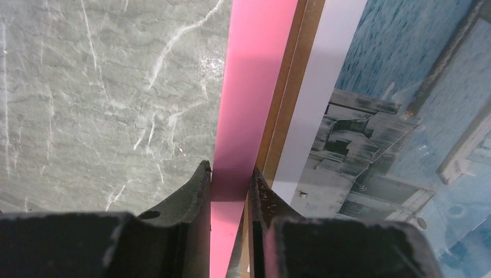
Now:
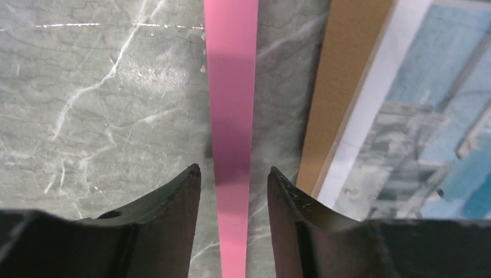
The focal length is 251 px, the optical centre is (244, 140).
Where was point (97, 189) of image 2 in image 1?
[182, 151]
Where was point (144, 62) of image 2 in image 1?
out of view
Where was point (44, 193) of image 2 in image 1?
[133, 149]
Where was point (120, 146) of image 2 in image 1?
[213, 102]
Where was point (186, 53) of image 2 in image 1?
out of view
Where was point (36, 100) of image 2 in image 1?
[138, 41]
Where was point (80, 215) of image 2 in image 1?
[162, 179]
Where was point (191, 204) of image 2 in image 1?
on the gripper
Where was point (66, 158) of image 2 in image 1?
[157, 113]
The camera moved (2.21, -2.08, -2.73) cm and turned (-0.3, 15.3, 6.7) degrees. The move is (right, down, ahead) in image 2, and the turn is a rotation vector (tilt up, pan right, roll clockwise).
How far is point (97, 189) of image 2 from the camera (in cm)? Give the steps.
In image 1: (182, 151)
Lens distortion: small
With the camera's turn undone = (182, 151) rotated by (0.3, -15.3, -6.7) degrees = (106, 163)
Shift in y = 163 - 189 = -26 px
Pixels from centre = 163 - 140 = 23 px
Depth = (focal length * move down - pixels from centre * move ahead) / shift = (251 * (-2.08) - 23 * (-2.73)) / (-26) = (-522.08 - (-62.79)) / (-26) = -459.29 / (-26) = 17.7 cm
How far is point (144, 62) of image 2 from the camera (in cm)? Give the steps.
In image 1: out of view, so can't triangulate
Depth by eye: about 12.3 cm
